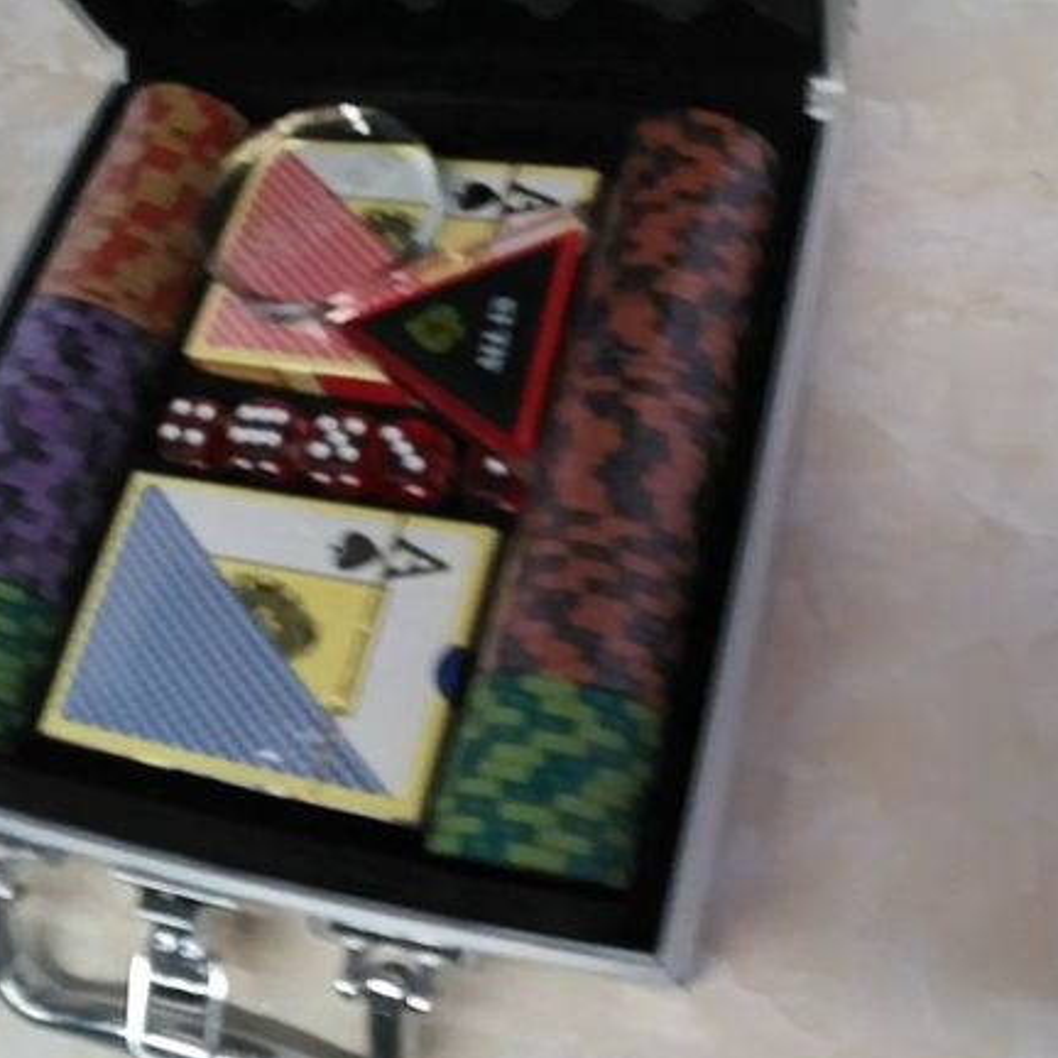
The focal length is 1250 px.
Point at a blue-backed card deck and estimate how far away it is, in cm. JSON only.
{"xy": [265, 642], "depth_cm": 25.8}
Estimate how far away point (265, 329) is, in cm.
29.2
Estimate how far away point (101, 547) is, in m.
0.276
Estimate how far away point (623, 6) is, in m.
0.291
